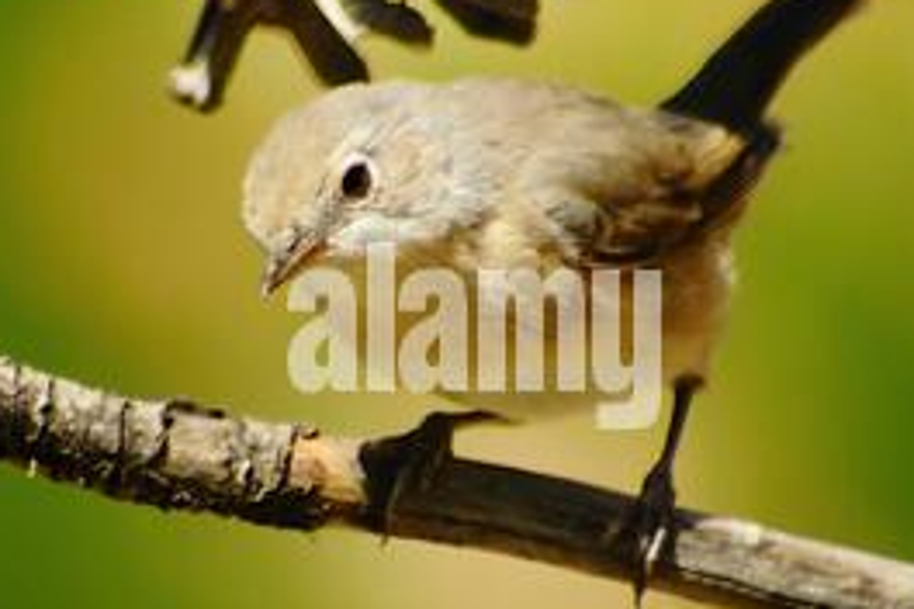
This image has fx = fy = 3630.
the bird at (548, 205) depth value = 18.5 in.
